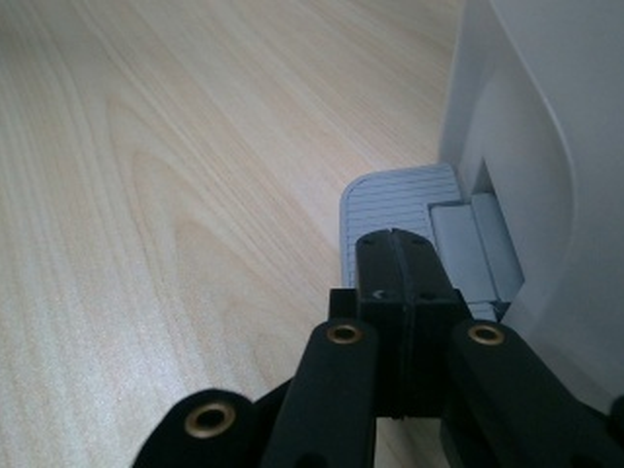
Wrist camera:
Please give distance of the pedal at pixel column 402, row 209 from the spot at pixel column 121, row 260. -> 8.9 centimeters.
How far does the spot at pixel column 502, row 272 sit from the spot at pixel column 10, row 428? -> 12.4 centimeters.
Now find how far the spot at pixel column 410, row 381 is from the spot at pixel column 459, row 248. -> 4.0 centimeters.
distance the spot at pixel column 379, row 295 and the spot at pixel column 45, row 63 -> 21.1 centimeters.
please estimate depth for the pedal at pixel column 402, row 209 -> 11.8 centimeters.
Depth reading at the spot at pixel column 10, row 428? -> 10.9 centimeters.
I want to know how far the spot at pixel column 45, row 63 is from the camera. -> 21.0 centimeters.
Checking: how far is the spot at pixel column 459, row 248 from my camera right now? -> 10.2 centimeters.
